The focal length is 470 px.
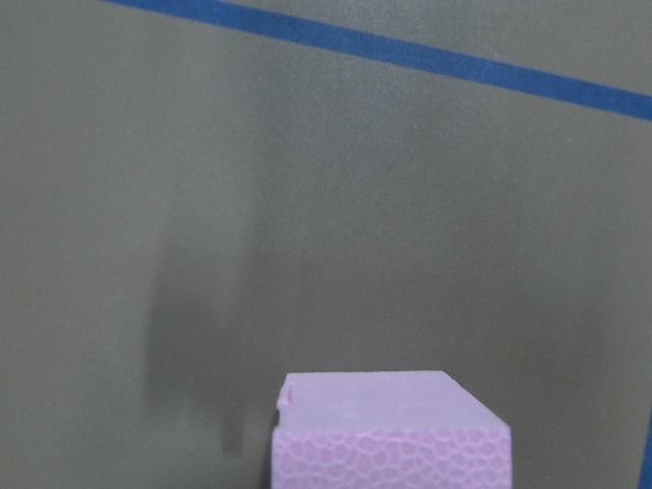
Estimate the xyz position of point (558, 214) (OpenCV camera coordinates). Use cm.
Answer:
(9.2, -1.1, 18.7)

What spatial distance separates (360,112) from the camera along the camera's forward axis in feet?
0.606

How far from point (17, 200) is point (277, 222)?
0.099 m

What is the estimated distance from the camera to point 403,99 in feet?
0.609

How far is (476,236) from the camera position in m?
0.185

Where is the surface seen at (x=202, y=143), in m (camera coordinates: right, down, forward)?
(-0.048, -0.039, 0.182)

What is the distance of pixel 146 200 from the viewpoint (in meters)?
0.180

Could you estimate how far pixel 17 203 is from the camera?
17.8 cm

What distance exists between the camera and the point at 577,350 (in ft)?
0.606

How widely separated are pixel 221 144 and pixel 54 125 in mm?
64

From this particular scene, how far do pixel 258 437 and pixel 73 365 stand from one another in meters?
0.075

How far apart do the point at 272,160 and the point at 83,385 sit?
0.111 meters

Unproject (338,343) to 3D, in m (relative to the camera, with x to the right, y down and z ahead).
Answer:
(0.005, 0.039, 0.181)

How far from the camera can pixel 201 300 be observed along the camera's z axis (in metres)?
0.179

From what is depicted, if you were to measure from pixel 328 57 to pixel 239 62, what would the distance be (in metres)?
0.035

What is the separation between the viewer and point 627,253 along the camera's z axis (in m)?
0.187

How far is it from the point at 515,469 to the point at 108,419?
15.7 centimetres

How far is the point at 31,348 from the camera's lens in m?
0.176
